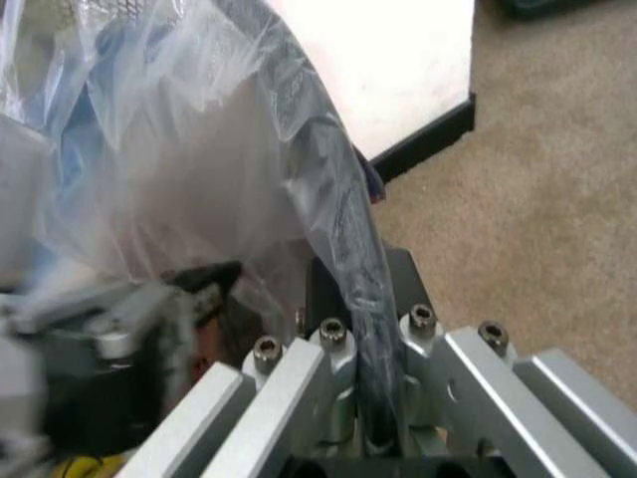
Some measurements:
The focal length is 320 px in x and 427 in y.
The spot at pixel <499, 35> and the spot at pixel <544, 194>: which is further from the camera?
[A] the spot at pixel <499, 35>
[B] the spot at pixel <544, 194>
A
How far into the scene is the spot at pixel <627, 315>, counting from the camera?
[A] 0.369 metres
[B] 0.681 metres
A
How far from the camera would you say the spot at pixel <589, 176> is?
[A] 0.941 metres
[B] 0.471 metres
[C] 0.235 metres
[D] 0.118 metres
B
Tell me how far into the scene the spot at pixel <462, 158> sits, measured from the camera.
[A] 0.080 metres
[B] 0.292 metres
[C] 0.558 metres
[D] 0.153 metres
C
